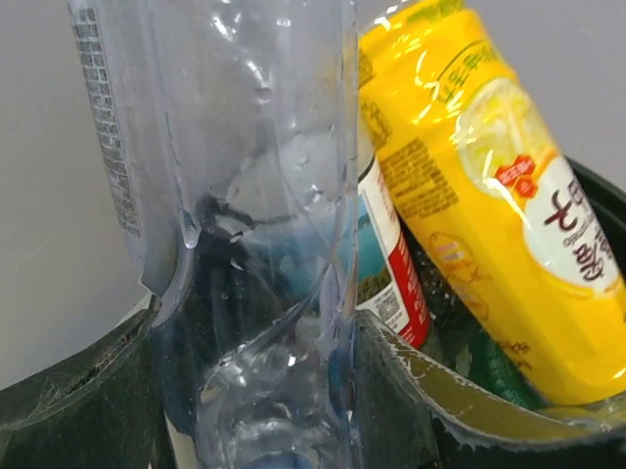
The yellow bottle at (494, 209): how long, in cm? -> 17.5
